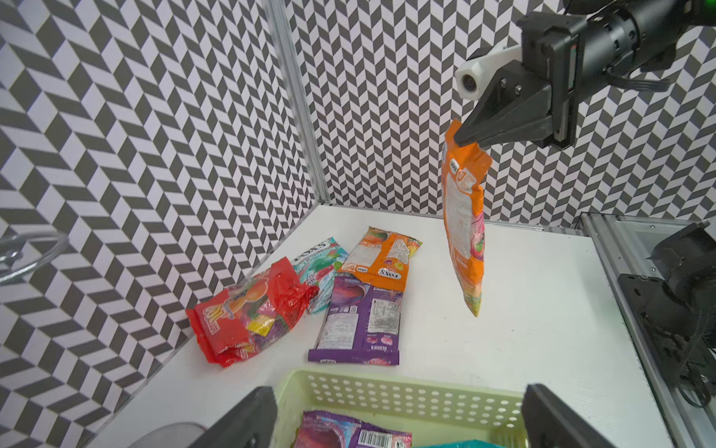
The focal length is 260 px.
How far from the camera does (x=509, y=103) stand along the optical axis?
0.24 m

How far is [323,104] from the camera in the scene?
2.319 feet

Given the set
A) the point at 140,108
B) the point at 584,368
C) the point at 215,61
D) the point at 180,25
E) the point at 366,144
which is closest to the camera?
the point at 584,368

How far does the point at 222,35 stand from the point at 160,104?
0.18 m

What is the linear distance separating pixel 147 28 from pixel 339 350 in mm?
504

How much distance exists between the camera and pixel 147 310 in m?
0.43

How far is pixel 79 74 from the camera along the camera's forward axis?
35.9 centimetres

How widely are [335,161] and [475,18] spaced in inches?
17.57

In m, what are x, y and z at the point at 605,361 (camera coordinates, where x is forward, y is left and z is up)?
(0.323, -0.351, -0.181)

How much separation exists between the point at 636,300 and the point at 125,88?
0.80m

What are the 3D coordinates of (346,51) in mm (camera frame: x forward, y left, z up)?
(620, 20, 358)

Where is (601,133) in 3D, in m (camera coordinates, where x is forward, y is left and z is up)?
(0.487, -0.487, 0.171)

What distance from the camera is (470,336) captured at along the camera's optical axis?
1.278ft

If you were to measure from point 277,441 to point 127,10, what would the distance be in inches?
20.97

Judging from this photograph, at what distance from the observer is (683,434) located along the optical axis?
24.0 centimetres

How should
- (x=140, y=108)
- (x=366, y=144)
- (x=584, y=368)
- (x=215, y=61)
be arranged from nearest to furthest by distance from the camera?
(x=584, y=368) < (x=140, y=108) < (x=215, y=61) < (x=366, y=144)

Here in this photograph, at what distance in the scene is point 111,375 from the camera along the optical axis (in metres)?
0.39

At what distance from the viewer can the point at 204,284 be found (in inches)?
19.94

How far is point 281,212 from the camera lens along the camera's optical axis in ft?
2.26

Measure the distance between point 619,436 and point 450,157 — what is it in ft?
1.19

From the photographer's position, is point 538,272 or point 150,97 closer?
point 150,97

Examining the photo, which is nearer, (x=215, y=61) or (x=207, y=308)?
(x=207, y=308)
